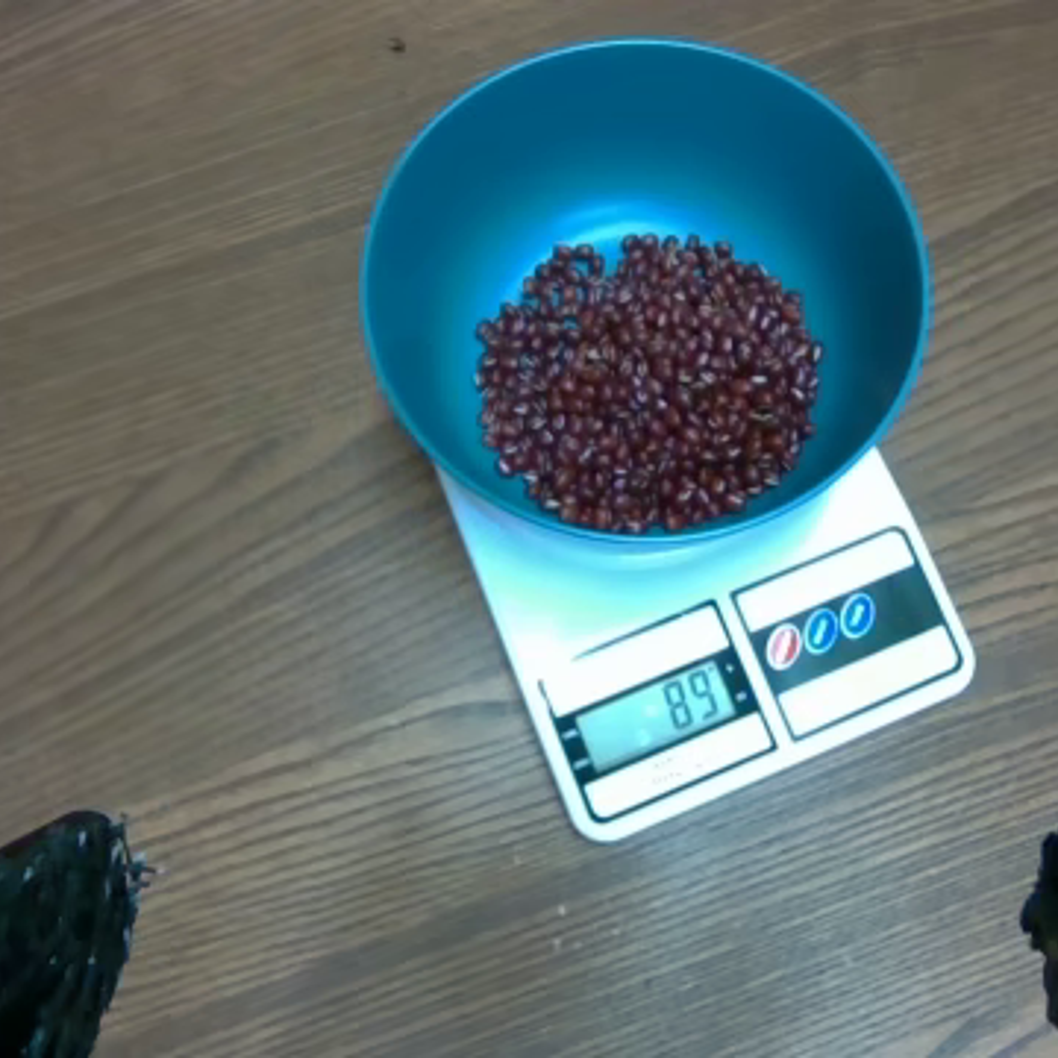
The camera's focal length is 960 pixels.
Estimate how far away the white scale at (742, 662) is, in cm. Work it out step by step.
Real size ≈ 15.0 cm
Edge pixels: (515, 664), (908, 515)
Apparent size = √((908 − 515)² + (664 − 515)²) = 420 px
Depth = focal length × real size ÷ apparent size = 960 × 15.0 ÷ 420 = 34.3 cm
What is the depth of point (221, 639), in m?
0.35
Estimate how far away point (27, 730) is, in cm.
34.4
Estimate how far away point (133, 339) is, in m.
0.39
